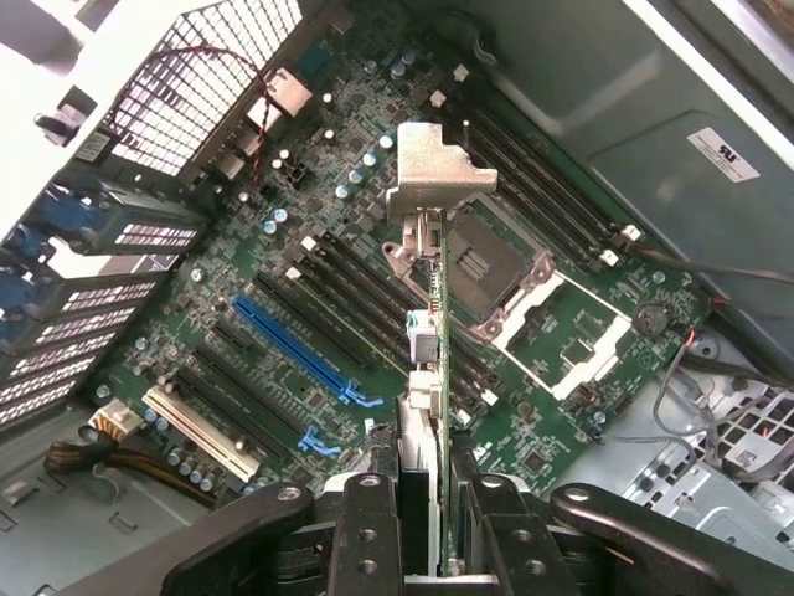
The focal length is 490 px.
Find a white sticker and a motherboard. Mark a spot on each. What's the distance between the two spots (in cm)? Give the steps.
White sticker: at (710, 143), depth: about 20.7 cm
Motherboard: at (263, 363), depth: about 31.9 cm
Offset in the image plane: about 24.5 cm
Depth offset = 31.9 - 20.7 = 11.2 cm
Total distance = sqrt(offset in the image plane^2 + depth offset^2) = sqrt(24.5^2 + 11.2^2) = 26.9 cm
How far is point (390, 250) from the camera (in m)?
0.312
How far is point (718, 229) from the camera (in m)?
0.257
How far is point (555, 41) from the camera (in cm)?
23.1
